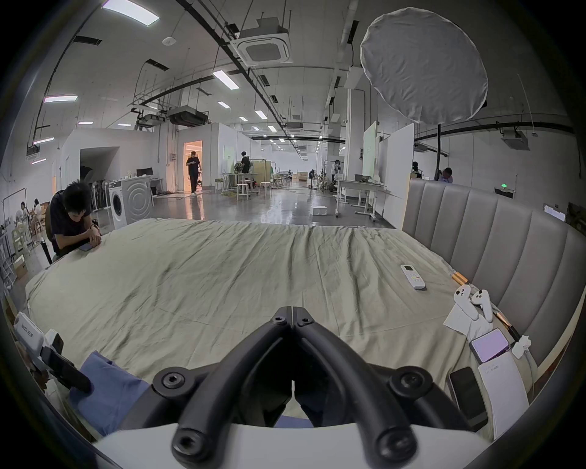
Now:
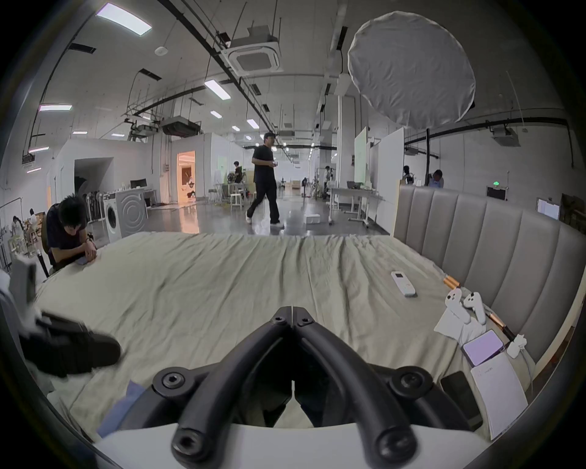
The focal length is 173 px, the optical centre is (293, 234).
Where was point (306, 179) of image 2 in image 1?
[313, 172]
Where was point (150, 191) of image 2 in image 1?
[156, 179]
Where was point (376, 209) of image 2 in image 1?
[384, 204]
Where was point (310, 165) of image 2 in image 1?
[318, 157]
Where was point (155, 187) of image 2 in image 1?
[161, 176]
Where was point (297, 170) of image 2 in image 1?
[304, 162]
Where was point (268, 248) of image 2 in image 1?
[276, 235]
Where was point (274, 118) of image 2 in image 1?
[282, 110]
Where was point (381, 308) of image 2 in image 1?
[392, 300]
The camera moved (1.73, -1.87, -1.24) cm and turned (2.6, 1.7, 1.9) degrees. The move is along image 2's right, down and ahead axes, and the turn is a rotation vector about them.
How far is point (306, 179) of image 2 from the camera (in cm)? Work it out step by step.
Same point in image 1: (313, 172)
Lens distortion: small
With the camera's turn undone = (313, 172) rotated by (-2.6, -1.7, -1.9) degrees = (306, 180)
Parallax in y = 180 - 179 = 1 px, too small to triangulate
Depth by eye: about 685.3 cm
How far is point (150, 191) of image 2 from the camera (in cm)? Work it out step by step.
Same point in image 1: (156, 179)
Lens distortion: too large to triangulate
Depth by eye: about 535.0 cm
